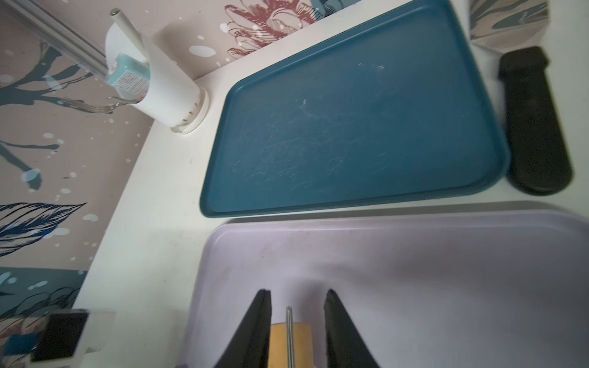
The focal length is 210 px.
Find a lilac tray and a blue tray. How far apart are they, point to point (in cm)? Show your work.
Lilac tray: pixel (459, 289), depth ≈ 16.3 cm
Blue tray: pixel (365, 121), depth ≈ 25.8 cm
Gap across the image ≈ 15.5 cm
Depth gap = 25.8 − 16.3 = 9.5 cm
Total distance = √(gap across the image² + depth gap²) = √(15.5² + 9.5²) = 18.2 cm
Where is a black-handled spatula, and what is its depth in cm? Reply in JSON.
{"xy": [508, 23], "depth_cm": 22.4}
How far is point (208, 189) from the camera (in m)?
0.35
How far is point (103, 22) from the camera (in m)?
0.47
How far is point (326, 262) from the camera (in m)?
0.22
